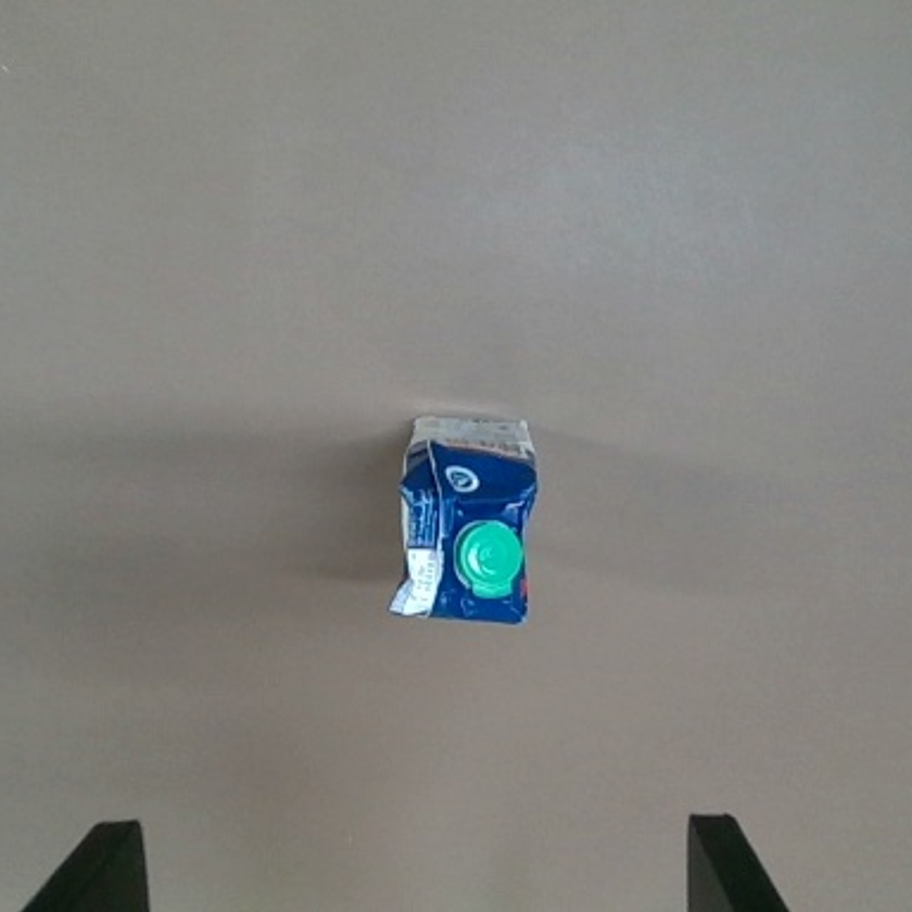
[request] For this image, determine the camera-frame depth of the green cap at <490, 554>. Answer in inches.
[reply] 16.8 in.
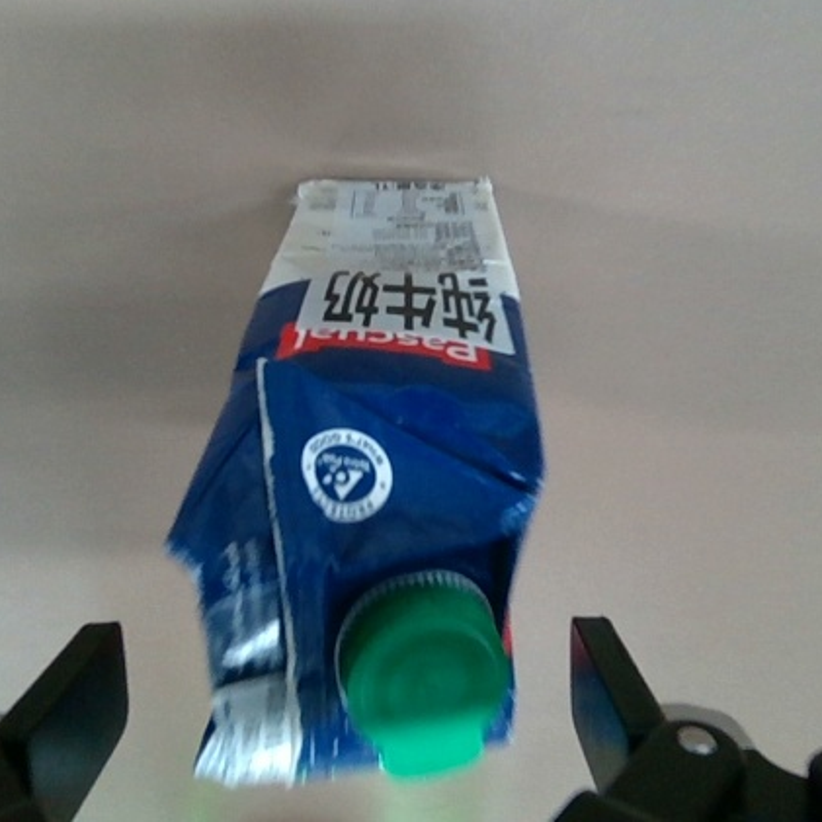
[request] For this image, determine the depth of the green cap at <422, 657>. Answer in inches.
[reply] 4.9 in.
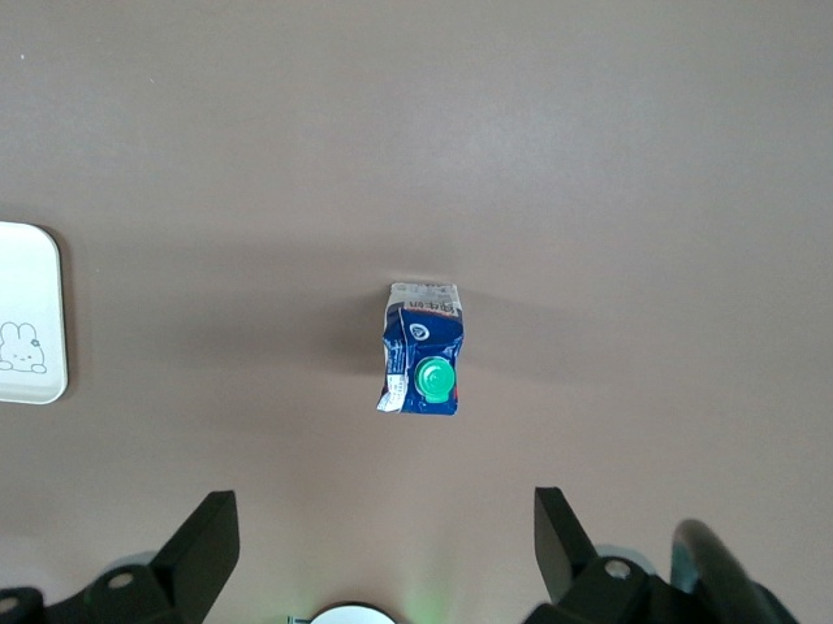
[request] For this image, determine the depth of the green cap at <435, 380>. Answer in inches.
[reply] 15.7 in.
